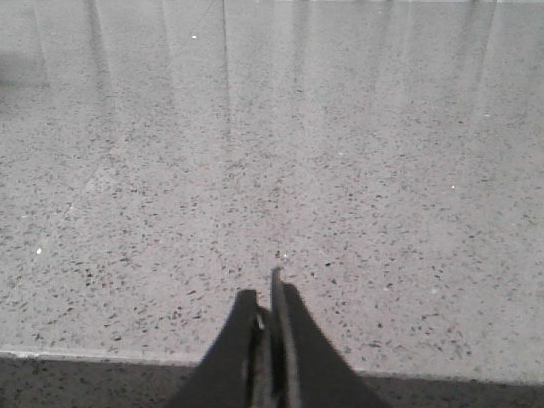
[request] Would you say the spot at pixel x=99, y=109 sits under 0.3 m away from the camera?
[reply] no
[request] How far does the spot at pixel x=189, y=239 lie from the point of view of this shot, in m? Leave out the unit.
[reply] 0.240
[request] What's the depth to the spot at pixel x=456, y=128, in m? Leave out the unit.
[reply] 0.348
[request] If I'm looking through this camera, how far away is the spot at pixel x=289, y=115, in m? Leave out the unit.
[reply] 0.366
